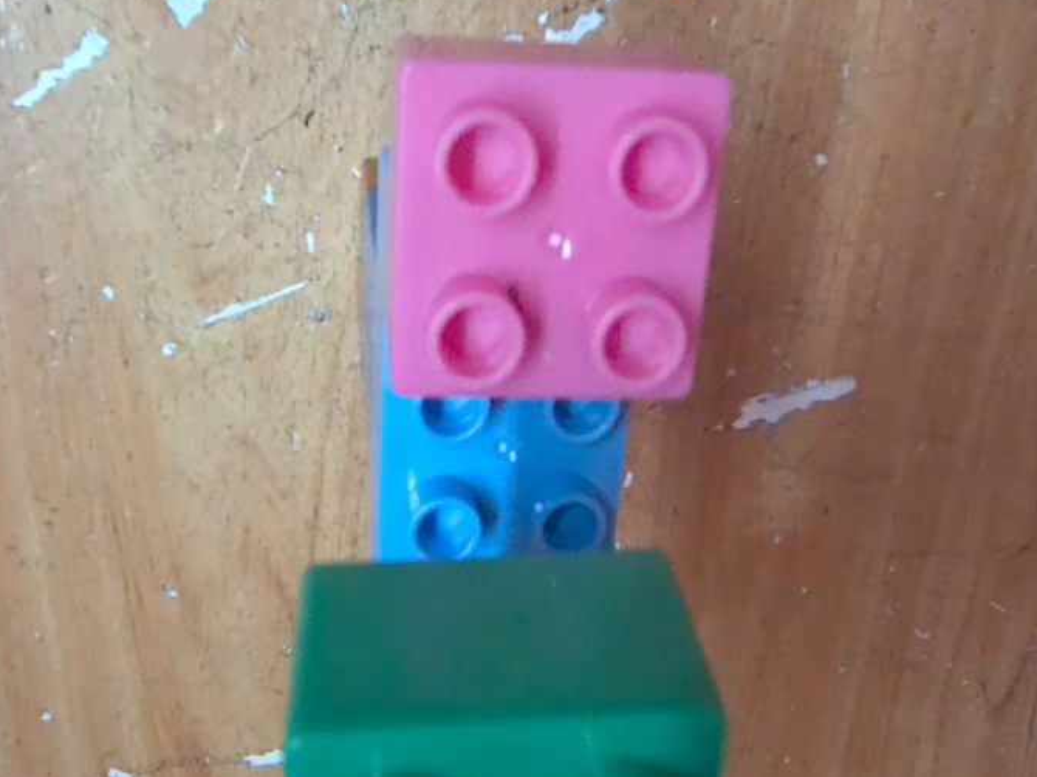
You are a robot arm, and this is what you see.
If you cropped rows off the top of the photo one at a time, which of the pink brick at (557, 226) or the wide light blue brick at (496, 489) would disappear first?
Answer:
the pink brick
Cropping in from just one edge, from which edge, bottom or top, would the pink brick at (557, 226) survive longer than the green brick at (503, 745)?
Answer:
bottom
